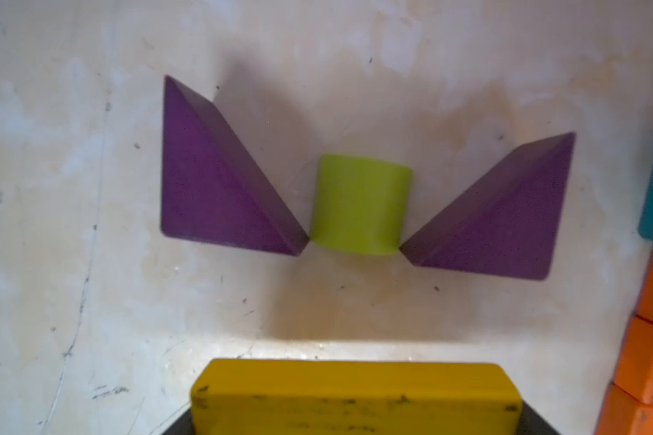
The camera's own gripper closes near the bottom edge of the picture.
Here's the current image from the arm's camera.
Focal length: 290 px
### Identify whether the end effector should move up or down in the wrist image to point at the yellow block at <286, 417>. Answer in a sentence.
It has to go up to point at the yellow block at <286, 417>.

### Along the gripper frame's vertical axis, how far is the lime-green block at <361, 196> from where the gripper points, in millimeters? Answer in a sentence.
It's 59 mm up.

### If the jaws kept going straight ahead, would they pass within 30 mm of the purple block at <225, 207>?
nope

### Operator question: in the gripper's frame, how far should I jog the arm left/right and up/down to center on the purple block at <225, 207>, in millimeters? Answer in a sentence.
The alignment correction needed for the purple block at <225, 207> in gripper coordinates is 37 mm to the left and 59 mm up.

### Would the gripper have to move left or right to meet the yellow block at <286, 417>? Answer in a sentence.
I'd say left.

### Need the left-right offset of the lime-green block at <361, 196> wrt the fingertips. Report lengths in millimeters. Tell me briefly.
Roughly 6 mm to the right.

